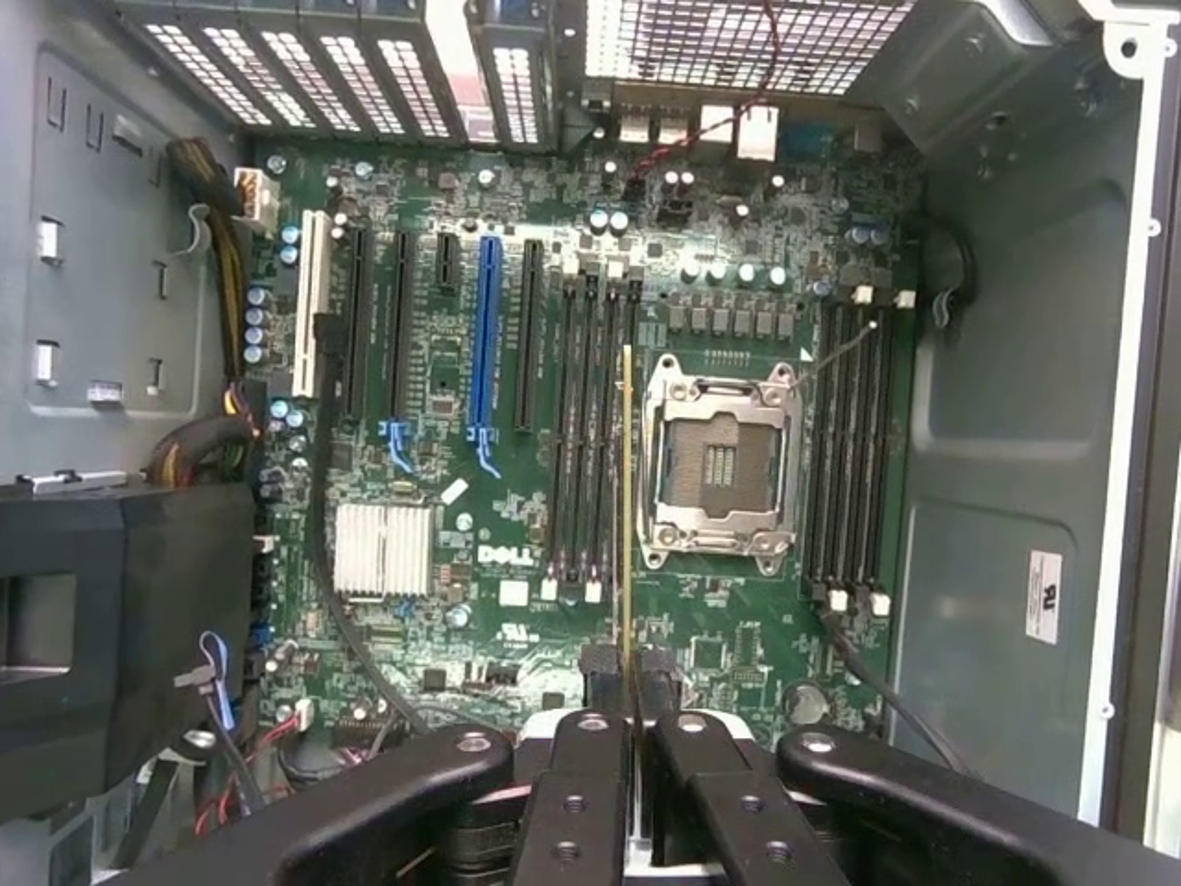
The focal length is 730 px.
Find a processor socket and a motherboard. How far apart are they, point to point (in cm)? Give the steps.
Processor socket: at (720, 453), depth ≈ 35.0 cm
Motherboard: at (543, 309), depth ≈ 34.8 cm
Gap in the image plane ≈ 10.9 cm
Depth gap = 35.0 − 34.8 = 0.2 cm
Distance = √(gap in the image plane² + depth gap²) = √(10.9² + 0.2²) = 10.9 cm
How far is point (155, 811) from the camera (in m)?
0.295
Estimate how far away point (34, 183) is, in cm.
21.9
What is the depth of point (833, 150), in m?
0.347
